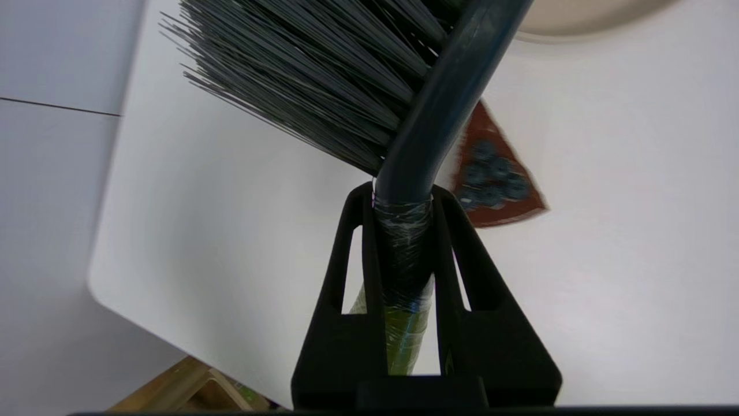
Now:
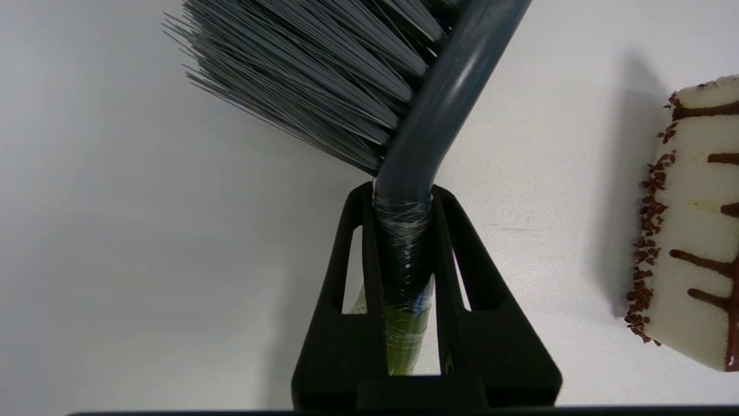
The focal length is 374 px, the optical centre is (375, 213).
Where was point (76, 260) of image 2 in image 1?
[212, 142]
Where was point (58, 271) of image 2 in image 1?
[204, 145]
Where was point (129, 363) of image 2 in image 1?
[222, 193]
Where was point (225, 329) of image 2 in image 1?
[263, 185]
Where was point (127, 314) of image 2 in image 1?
[226, 169]
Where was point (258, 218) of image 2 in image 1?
[287, 135]
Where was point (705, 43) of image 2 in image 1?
[512, 82]
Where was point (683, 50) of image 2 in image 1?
[501, 84]
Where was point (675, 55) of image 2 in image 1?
[496, 86]
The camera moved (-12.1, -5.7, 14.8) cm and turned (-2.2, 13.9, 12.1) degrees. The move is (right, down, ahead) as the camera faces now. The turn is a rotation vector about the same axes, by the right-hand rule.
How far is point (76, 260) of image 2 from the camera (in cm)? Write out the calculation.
Same point in image 1: (212, 142)
Lens distortion: small
Corrected for the turn = (212, 142) rotated by (2.2, -13.9, -12.1) degrees = (72, 167)
Shift in y = 167 - 260 = -93 px
Pixels from centre = 167 - 213 = -46 px
Depth = (focal length * move down - pixels from centre * move ahead) / shift = (374 * (-5.7) - (-46) * 14.8) / (-93) = (-2131.8 - (-680.8)) / (-93) = -1451 / (-93) = 15.6 cm
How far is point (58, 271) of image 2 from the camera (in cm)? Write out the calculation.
Same point in image 1: (204, 145)
Lens distortion: small
Corrected for the turn = (204, 145) rotated by (2.2, -13.9, -12.1) degrees = (62, 172)
Shift in y = 172 - 271 = -99 px
Pixels from centre = 172 - 213 = -41 px
Depth = (focal length * move down - pixels from centre * move ahead) / shift = (374 * (-5.7) - (-41) * 14.8) / (-99) = (-2131.8 - (-606.8)) / (-99) = -1525 / (-99) = 15.4 cm
